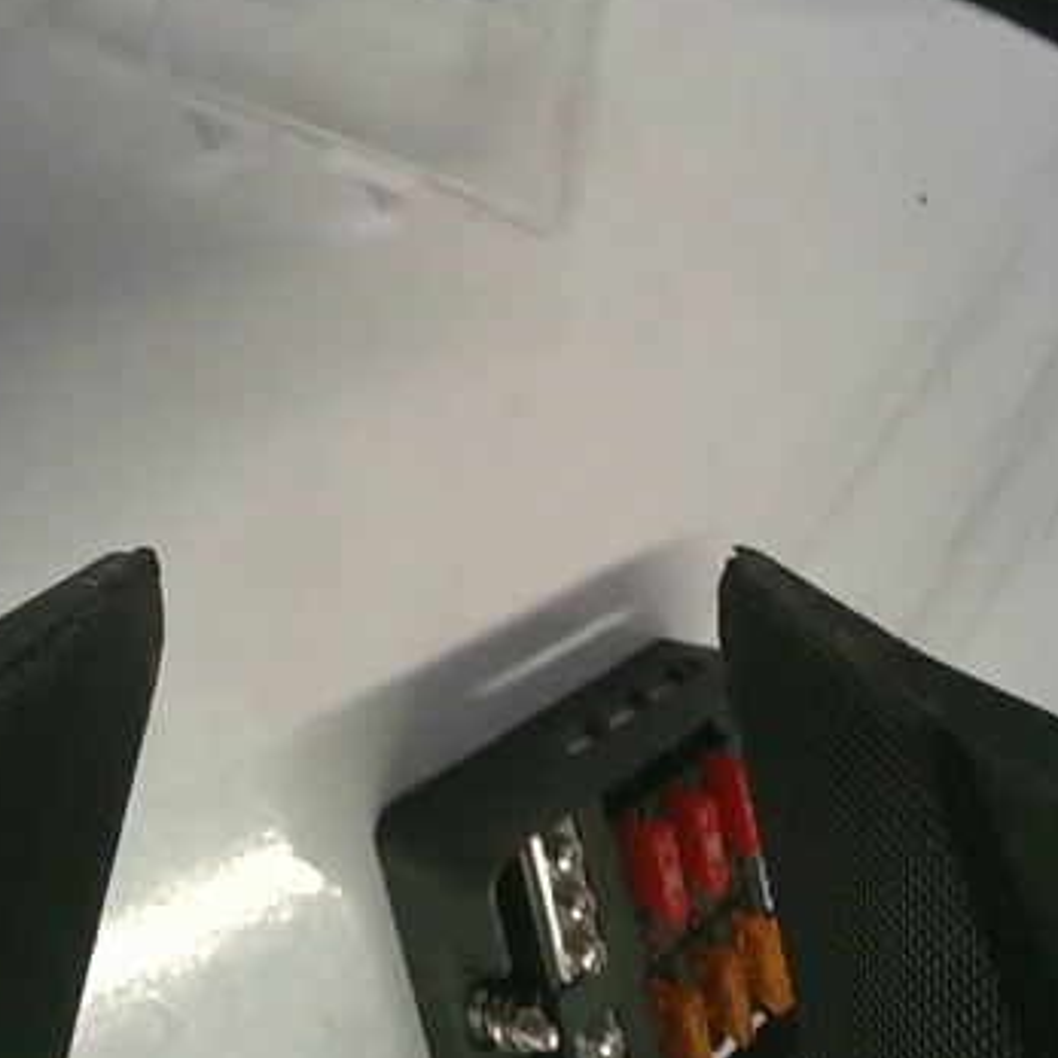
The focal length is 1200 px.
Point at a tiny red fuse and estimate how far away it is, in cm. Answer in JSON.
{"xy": [693, 812], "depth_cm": 22.3}
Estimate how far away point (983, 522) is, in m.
0.352
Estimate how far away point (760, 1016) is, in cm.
24.6
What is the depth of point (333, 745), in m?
0.213
